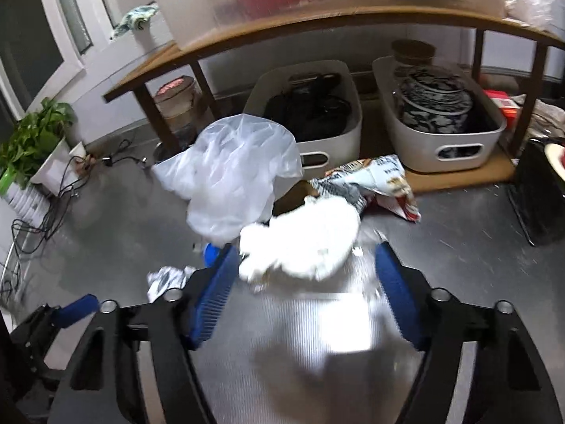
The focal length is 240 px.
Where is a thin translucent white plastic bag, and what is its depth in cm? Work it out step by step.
Position in the image: (242, 163)
Edges: (206, 128), (267, 220)
Size in the image = √((267 − 206)² + (220 − 128)²) = 110 px
Real size ≈ 8.5 cm
Depth = focal length × real size / size in the image = 240 × 8.5 / 110 = 18.5 cm
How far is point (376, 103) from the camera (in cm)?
37.1
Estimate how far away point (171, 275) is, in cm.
19.5
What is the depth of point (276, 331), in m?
0.185
